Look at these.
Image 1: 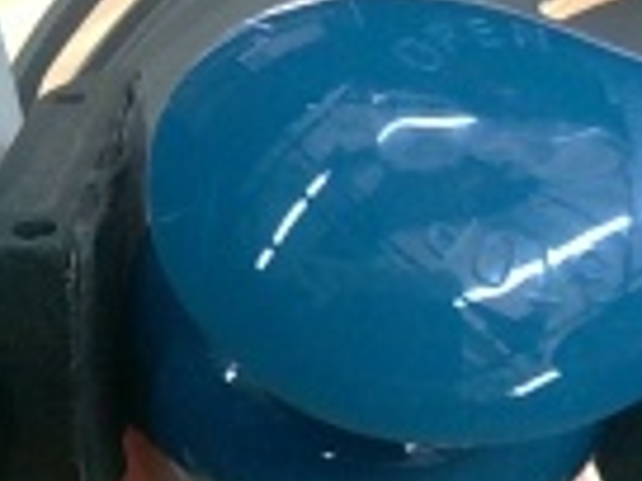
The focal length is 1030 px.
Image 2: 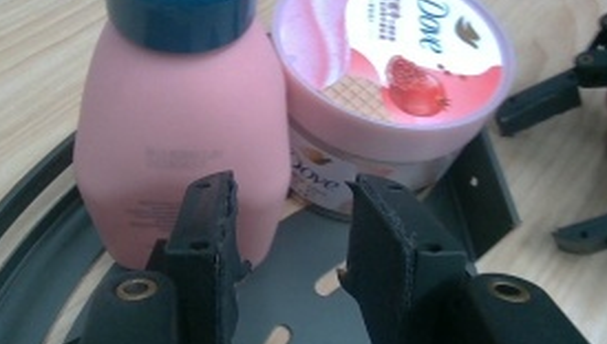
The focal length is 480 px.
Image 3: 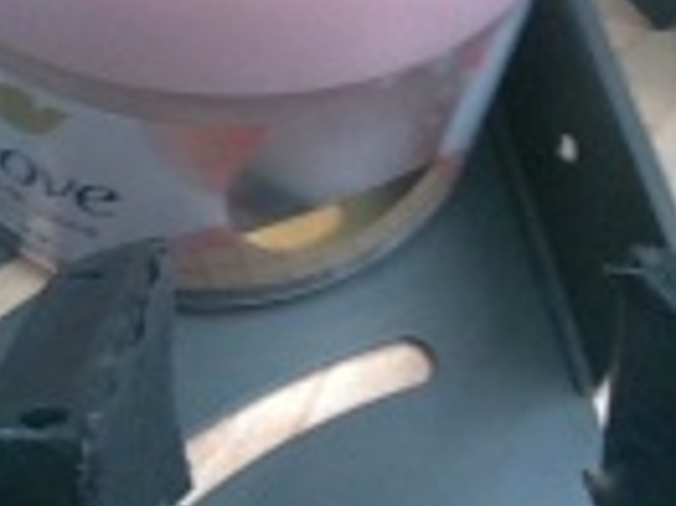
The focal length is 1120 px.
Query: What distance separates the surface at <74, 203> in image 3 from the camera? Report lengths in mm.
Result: About 147 millimeters.
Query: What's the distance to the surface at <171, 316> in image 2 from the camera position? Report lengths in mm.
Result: Roughly 64 millimeters from the viewpoint.
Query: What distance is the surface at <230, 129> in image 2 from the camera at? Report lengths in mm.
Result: I'd estimate 130 millimeters.
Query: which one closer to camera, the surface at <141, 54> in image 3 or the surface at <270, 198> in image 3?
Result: Closer: the surface at <141, 54> in image 3
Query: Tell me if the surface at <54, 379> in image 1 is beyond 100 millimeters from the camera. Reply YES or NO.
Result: NO
